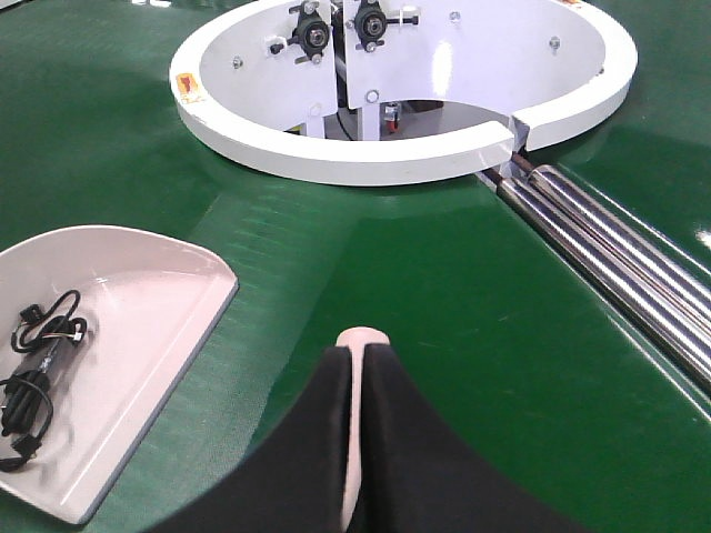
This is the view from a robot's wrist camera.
> Estimate how far from the lens the spot at pixel [260, 486] is.
73 millimetres
> Calculate the distance from the spot at pixel [261, 339] to the spot at pixel [676, 458].
307 millimetres
> How far away does the spot at pixel [181, 152] sit from the point where this was shot?
665 millimetres
